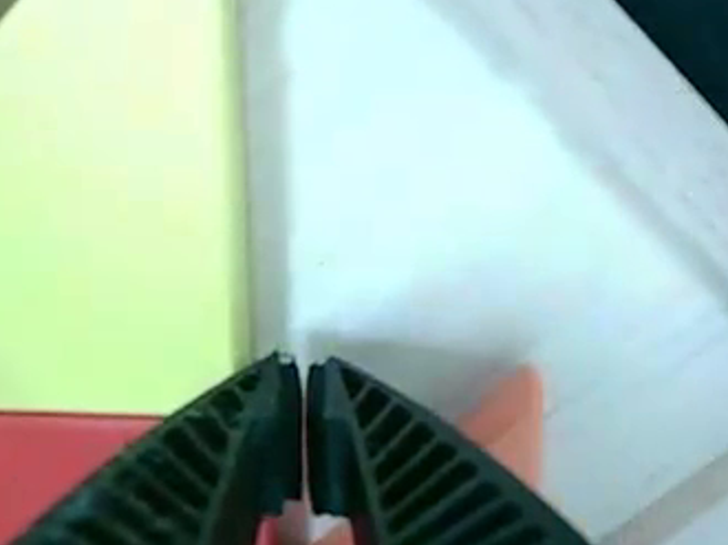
**the depth at point (177, 7)? Use cm. Tell me briefly.**
Estimated at 11.4 cm.

**Point (568, 111) — depth? Use cm. Tell me briefly.**
It's 12.3 cm away.

**Find the depth of point (574, 541). Use cm. Tell me briefly.**
Maybe 9.7 cm.

**is point (261, 221) nearer to camera compared to point (457, 444)**
Nope.

**distance camera the tray located at (618, 137)
Use cm. Tell me briefly.**
Looks like 12.3 cm.

**How far from the camera would you say point (338, 471) is? Use cm. Tell me briefly.**
Close to 11.9 cm.

